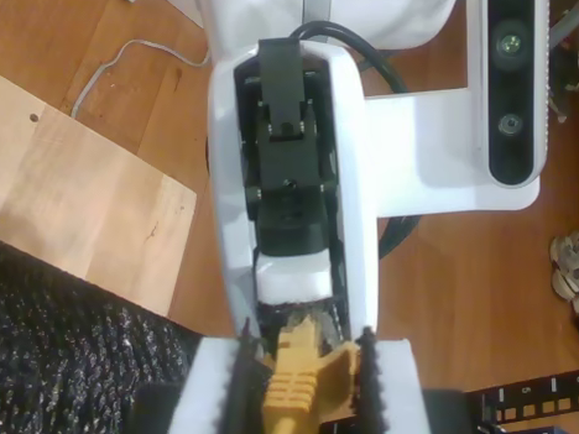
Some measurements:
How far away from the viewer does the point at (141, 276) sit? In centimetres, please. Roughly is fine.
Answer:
70 cm
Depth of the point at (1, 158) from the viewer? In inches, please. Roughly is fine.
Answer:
26 in
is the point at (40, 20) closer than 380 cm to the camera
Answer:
yes
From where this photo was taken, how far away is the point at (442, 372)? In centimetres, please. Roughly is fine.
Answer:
217 cm
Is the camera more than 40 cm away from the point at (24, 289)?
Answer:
yes
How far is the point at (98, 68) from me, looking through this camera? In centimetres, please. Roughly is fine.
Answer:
172 cm
